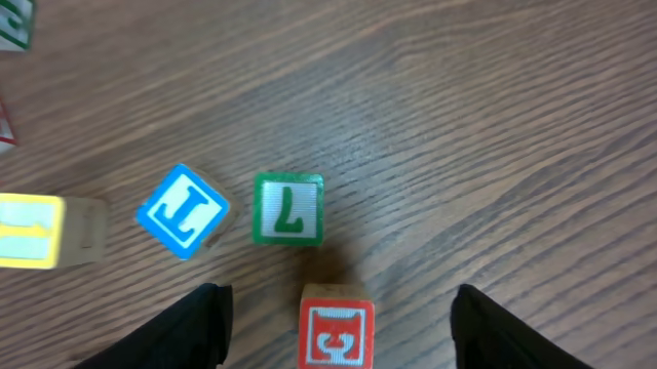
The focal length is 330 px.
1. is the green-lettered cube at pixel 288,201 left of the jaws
Yes.
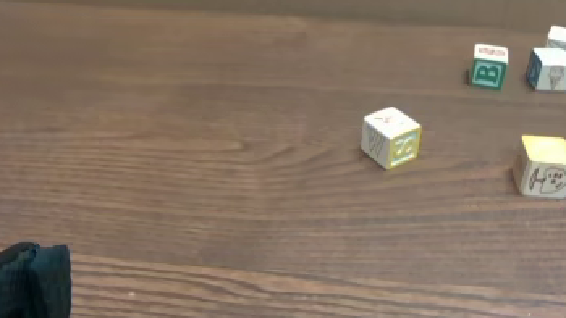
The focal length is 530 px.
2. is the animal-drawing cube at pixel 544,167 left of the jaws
No.
